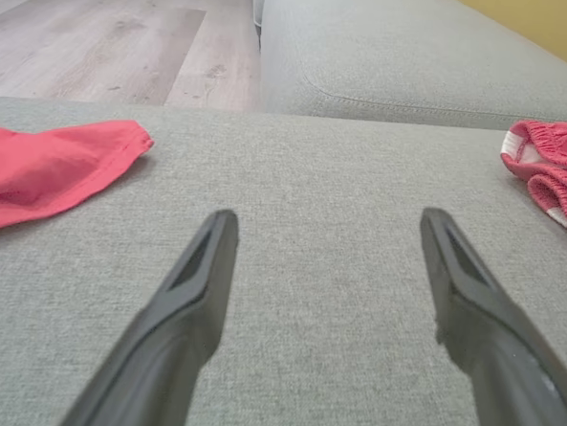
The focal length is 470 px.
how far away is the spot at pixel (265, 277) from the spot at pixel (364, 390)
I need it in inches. 2.8 inches
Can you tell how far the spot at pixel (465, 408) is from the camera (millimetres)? 179 millimetres
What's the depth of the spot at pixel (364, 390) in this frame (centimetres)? 18.2 centimetres
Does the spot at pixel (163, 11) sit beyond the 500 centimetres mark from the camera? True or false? False
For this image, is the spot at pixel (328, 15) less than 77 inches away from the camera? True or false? True
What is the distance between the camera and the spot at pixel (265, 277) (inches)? 8.9 inches
